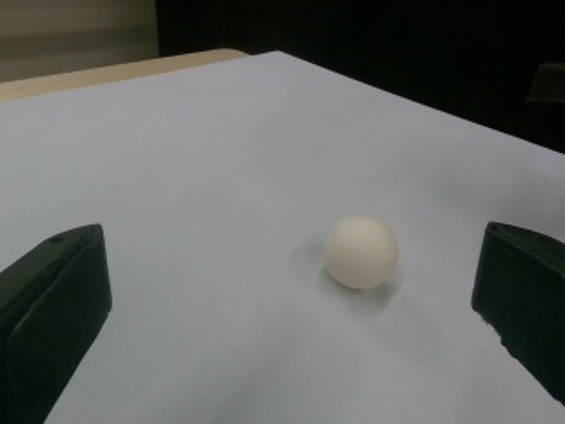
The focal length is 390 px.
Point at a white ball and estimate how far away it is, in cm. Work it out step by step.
Position in the image: (360, 252)
Edge pixels: (324, 245), (396, 259)
Span in pixels = √((396 - 324)² + (259 - 245)²) = 73 px
Actual span ≈ 3.7 cm
Depth = focal length × actual span / span in pixels = 390 × 3.7 / 73 = 19.8 cm
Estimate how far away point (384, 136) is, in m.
0.386
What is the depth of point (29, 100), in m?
0.352
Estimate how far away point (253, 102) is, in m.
0.413
